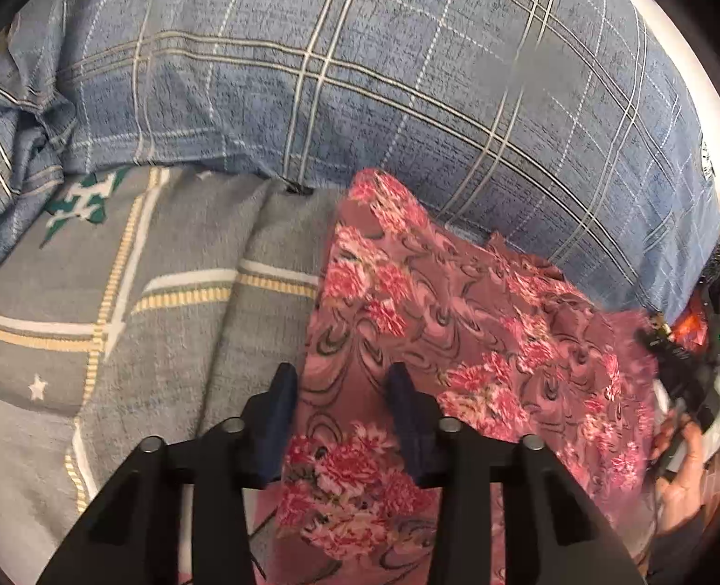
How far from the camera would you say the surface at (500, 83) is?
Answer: 163 mm
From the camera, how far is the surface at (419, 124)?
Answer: 190 mm
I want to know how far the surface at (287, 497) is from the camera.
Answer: 88 mm
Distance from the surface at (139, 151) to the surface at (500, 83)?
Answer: 299 mm
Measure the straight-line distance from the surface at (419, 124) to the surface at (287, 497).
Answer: 242 mm
